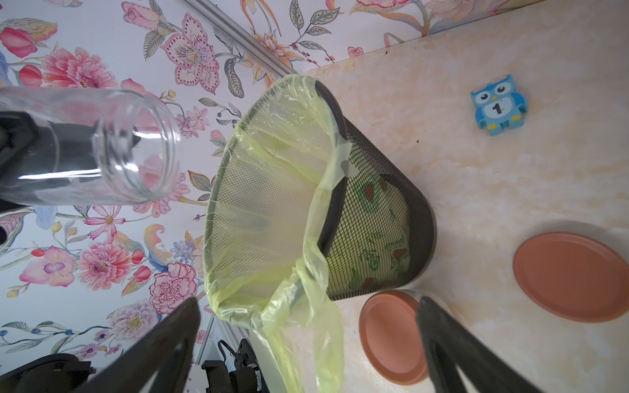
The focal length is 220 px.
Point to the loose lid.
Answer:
(572, 275)

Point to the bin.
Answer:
(391, 204)

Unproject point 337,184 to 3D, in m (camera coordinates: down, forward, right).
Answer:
(-0.002, 0.141, 0.019)

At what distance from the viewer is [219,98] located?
65.8 centimetres

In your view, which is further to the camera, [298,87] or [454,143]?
[454,143]

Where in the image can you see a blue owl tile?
(499, 105)

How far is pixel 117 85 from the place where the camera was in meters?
0.518

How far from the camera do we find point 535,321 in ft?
0.798

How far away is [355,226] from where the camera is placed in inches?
7.31

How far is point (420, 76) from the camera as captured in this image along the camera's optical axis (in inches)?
16.45

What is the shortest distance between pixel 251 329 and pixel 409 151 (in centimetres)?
36.2

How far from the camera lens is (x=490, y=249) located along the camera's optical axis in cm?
28.5

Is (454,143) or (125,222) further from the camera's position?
(125,222)

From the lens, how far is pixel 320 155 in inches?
12.35

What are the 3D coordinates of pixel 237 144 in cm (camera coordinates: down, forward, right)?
(-5.6, 30.4, -9.7)

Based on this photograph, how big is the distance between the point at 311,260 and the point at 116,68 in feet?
2.157

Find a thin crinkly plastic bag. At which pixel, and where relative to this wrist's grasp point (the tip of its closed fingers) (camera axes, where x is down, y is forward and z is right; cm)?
[316,317], offset (2.2, 3.7, 0.5)

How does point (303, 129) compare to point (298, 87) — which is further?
point (303, 129)

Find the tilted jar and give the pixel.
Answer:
(136, 146)

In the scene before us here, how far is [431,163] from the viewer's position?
364mm

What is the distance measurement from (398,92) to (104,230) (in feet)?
2.486

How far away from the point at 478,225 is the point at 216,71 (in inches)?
27.75
